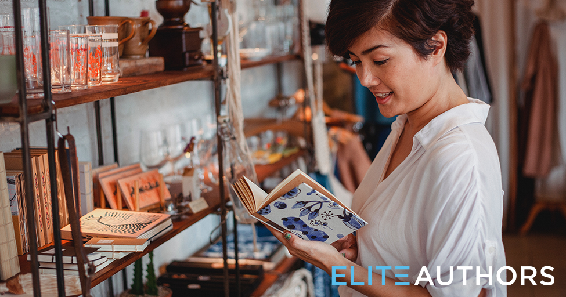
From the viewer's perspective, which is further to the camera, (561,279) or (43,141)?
(561,279)

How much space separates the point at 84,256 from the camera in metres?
1.08

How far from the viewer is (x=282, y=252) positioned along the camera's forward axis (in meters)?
2.61

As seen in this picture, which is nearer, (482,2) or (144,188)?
(144,188)

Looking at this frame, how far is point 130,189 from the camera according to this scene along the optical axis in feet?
5.28

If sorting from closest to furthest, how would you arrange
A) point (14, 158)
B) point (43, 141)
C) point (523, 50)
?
point (14, 158), point (43, 141), point (523, 50)

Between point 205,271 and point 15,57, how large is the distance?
4.62 feet

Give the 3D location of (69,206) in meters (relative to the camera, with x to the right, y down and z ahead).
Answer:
(-0.45, 0.12, 1.05)

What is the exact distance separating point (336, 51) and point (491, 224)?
56cm

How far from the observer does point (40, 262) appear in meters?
1.17

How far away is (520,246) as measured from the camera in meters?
4.18

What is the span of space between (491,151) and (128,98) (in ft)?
4.45

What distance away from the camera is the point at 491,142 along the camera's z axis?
3.95 ft

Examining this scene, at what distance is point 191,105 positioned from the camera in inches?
95.9

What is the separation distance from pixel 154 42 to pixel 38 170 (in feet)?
2.28

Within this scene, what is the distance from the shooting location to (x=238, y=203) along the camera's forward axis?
1.83m

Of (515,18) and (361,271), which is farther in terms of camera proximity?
(515,18)

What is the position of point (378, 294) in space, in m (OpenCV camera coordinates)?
(0.24, 0.36, 1.24)

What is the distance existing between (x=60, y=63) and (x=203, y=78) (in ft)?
2.06

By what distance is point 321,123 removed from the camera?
276 cm

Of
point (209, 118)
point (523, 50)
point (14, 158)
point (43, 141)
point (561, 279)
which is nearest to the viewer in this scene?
point (14, 158)

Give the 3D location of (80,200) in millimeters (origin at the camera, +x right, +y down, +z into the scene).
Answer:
(-587, 151, 1442)

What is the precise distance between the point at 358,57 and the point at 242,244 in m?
1.59
